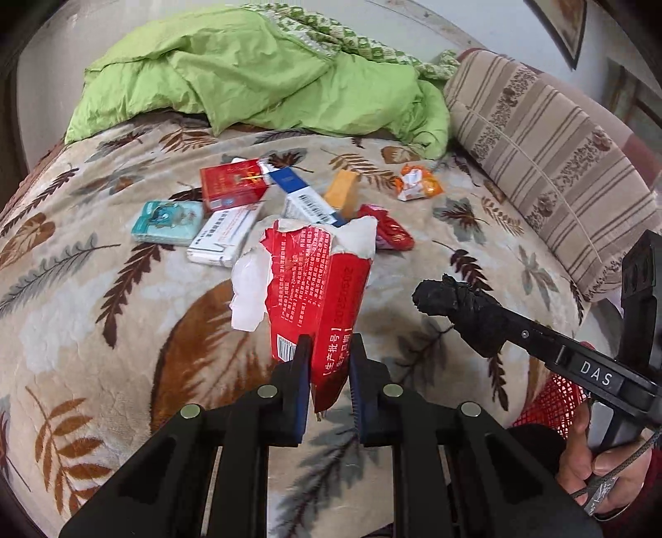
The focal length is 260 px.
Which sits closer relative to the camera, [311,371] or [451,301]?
[311,371]

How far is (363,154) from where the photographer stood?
1.652 feet

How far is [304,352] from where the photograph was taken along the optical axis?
9.9cm

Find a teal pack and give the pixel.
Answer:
(168, 222)

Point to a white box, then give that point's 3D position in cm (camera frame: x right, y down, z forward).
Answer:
[224, 238], at (-10.3, -3.6, 23.0)

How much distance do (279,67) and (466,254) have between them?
54.6 cm

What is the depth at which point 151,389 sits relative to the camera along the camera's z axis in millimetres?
132

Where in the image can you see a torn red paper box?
(319, 298)

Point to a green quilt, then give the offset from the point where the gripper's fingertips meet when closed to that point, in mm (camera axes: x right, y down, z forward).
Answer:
(257, 79), offset (-152, -442, 265)

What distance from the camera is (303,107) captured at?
0.509m

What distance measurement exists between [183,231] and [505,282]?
421 millimetres

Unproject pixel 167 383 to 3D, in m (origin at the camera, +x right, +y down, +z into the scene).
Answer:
(-0.114, 0.075, 0.140)

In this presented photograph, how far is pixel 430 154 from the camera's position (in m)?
0.592

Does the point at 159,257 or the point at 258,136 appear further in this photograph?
the point at 258,136

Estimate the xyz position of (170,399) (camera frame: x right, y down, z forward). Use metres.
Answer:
(-0.109, 0.084, 0.134)

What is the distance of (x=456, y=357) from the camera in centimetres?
21.5

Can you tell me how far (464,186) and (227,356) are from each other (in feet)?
2.012

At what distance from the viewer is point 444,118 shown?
58.1 centimetres

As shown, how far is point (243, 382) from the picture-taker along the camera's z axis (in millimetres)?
159

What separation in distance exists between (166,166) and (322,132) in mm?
376

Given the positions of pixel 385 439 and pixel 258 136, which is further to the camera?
pixel 258 136

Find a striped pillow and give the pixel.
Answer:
(546,153)
